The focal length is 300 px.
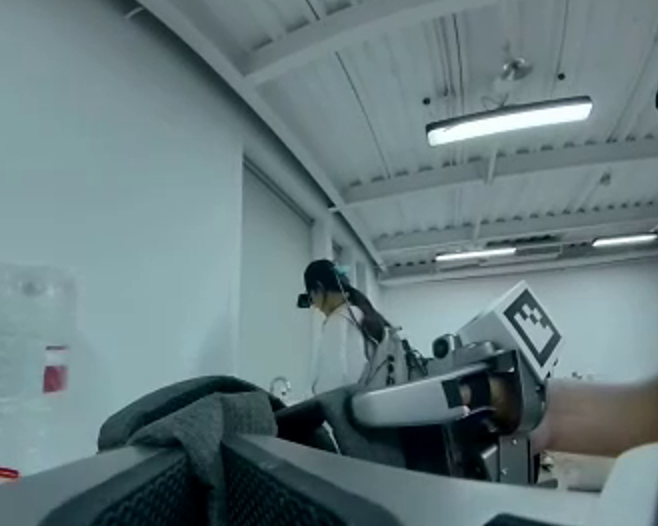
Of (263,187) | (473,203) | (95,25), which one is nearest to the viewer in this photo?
(95,25)

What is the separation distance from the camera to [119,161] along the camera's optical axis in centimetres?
95.1

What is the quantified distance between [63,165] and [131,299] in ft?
1.79

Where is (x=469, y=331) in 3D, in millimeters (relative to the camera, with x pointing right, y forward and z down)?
(121, 264, 55)

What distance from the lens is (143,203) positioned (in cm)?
104.6

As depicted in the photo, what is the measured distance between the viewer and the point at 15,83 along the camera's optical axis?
0.55 meters

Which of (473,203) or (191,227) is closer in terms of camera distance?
(191,227)

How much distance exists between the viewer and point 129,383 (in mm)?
850

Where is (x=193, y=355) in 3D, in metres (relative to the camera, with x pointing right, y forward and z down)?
(-0.580, 1.196, 0.412)

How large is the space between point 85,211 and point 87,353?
0.49m

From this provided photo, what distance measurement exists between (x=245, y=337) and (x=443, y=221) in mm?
3673

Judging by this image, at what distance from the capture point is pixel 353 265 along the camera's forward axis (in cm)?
446.7

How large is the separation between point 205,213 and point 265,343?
107.2 centimetres

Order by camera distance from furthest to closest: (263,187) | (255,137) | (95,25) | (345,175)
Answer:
(345,175), (263,187), (255,137), (95,25)

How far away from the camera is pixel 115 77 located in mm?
967

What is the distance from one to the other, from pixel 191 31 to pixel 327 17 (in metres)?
0.77

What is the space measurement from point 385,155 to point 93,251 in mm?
2759

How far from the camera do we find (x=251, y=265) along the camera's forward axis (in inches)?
81.26

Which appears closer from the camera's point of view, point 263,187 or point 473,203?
point 263,187

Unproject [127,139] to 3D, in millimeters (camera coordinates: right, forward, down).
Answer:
(-778, 1003, -540)

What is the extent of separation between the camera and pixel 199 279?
4.309 ft

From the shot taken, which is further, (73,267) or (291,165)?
(291,165)

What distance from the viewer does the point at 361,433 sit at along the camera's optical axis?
18.5 cm
